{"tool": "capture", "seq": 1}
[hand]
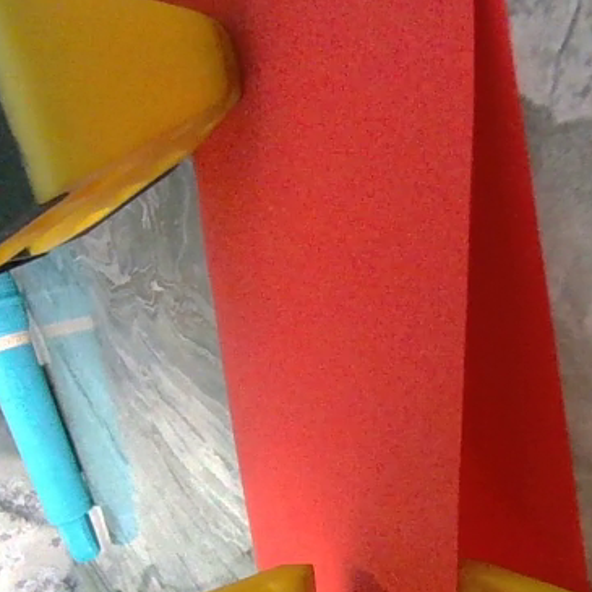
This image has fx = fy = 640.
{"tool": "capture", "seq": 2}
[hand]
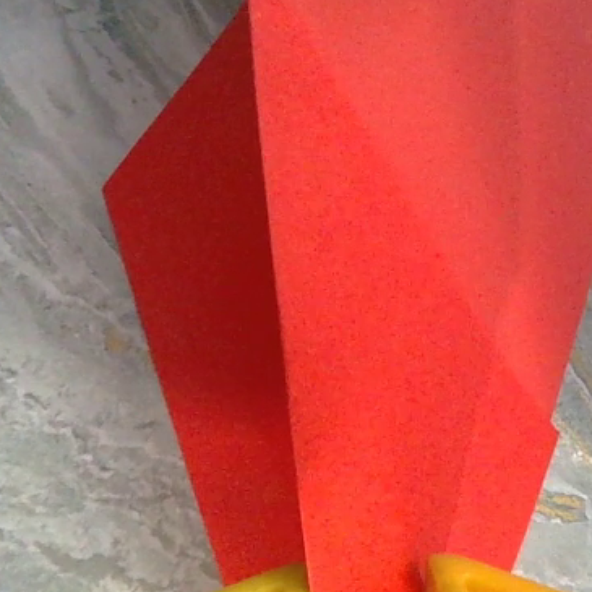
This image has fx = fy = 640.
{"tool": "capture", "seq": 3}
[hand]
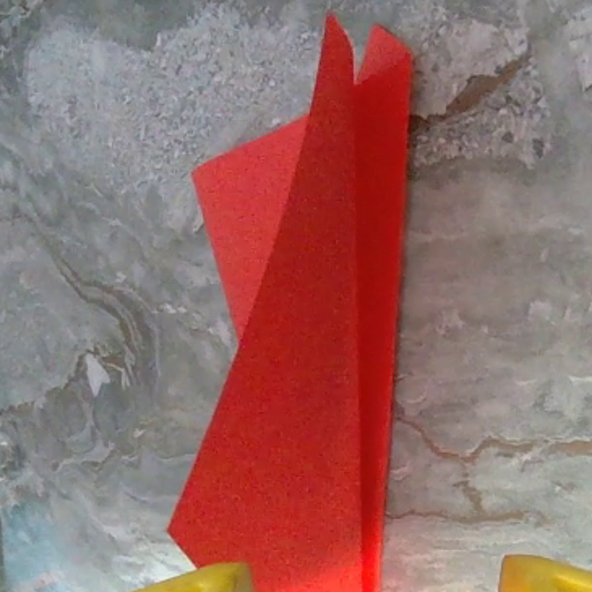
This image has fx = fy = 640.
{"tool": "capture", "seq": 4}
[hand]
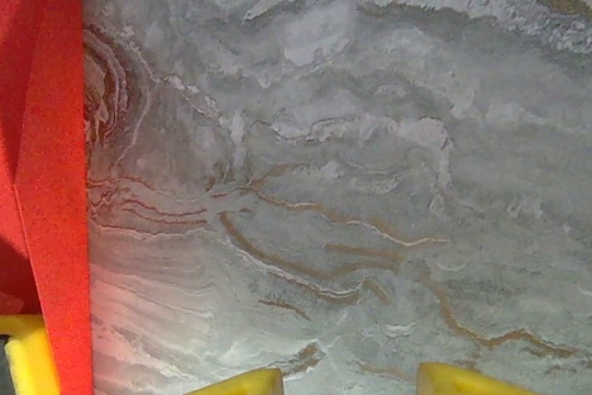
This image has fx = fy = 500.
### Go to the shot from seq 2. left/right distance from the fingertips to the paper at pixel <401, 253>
right: 0.5 cm

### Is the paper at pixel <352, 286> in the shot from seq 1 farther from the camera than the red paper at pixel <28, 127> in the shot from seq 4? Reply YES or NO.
NO

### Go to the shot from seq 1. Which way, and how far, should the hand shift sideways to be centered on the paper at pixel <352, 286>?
left: 0.4 cm

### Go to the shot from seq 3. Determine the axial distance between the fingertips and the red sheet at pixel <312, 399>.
5.7 cm

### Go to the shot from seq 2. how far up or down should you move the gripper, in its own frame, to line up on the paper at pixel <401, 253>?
up: 4.0 cm

